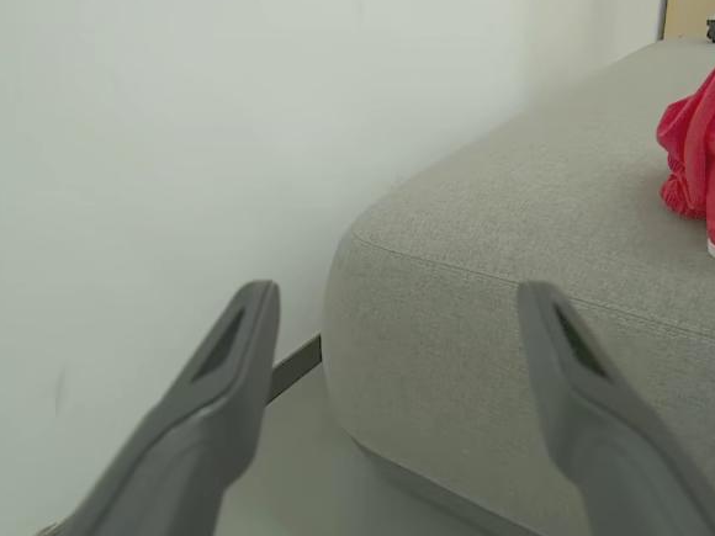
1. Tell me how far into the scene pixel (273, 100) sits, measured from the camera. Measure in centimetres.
78.9 centimetres
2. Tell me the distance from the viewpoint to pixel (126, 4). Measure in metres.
0.623 metres
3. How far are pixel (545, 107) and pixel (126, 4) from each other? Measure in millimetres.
514 millimetres
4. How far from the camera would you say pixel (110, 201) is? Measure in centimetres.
66.7 centimetres
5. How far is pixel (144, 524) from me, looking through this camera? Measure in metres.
0.067 metres
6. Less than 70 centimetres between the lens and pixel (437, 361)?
yes
